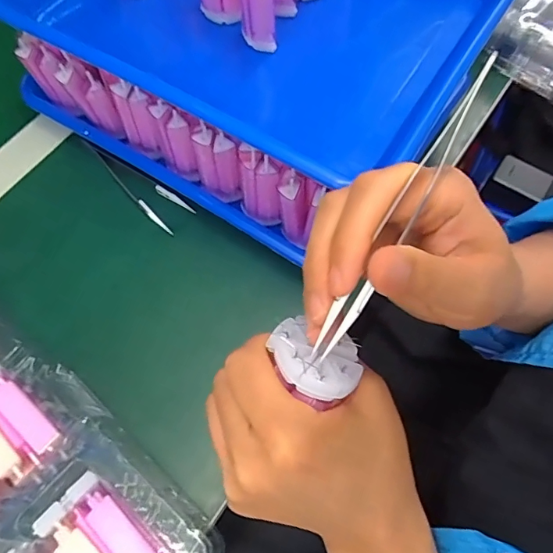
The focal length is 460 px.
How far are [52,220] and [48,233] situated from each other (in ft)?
0.044

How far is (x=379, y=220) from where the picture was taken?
17.1cm

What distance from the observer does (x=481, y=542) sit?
206 mm

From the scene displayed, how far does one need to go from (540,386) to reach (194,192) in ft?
0.853

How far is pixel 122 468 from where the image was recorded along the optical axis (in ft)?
0.898

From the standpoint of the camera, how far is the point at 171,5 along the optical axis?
1.265 ft

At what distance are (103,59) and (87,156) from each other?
12.0 cm

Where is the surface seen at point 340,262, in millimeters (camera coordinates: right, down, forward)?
(24, -5, 174)

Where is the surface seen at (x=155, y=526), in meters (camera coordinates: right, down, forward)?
(-0.067, 0.138, 0.256)

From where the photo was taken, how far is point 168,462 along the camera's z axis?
0.999ft

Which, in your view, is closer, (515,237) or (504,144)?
(515,237)

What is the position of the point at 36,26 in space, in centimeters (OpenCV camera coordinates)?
(-16.7, -17.4, 32.3)

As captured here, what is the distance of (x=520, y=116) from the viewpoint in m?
0.688

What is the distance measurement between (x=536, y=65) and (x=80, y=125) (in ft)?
1.322

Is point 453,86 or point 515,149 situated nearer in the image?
point 453,86

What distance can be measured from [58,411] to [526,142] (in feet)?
2.379

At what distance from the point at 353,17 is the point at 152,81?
212 millimetres

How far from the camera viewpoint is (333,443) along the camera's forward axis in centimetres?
18.8

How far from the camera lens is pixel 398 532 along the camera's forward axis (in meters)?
0.201

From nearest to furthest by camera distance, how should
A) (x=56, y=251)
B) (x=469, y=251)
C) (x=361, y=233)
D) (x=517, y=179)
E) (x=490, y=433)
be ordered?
1. (x=361, y=233)
2. (x=469, y=251)
3. (x=490, y=433)
4. (x=56, y=251)
5. (x=517, y=179)

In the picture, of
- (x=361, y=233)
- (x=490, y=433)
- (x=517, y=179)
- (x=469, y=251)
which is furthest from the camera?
(x=517, y=179)

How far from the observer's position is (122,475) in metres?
0.270

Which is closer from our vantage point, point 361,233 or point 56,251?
point 361,233
